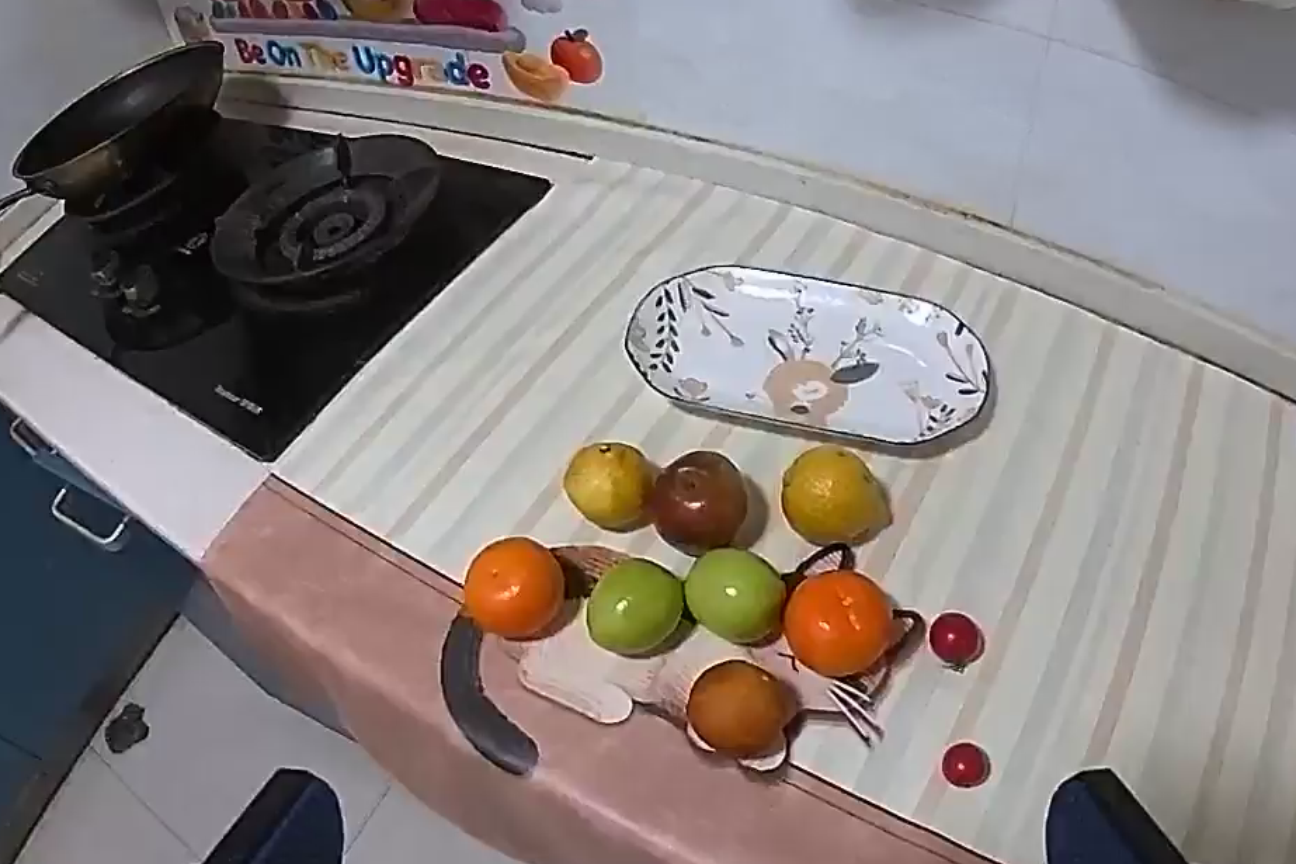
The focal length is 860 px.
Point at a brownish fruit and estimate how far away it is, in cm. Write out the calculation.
Location: (702, 491)
Endpoints: (652, 502), (749, 502)
Size in the image = 749 - 652 = 97 px
True size ≈ 6.1 cm
Depth = focal length · true size / size in the image = 860 · 6.1 / 97 = 54.1 cm
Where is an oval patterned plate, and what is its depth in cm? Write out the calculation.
Location: (820, 357)
Endpoints: (631, 319), (987, 390)
Size in the image = √((987 - 631)² + (390 - 319)²) = 363 px
True size ≈ 28.1 cm
Depth = focal length · true size / size in the image = 860 · 28.1 / 363 = 66.6 cm
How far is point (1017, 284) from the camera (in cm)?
70.8
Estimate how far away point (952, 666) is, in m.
0.516
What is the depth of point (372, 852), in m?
1.220
